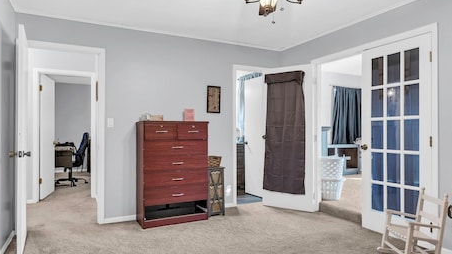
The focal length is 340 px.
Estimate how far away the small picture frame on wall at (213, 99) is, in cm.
462.9
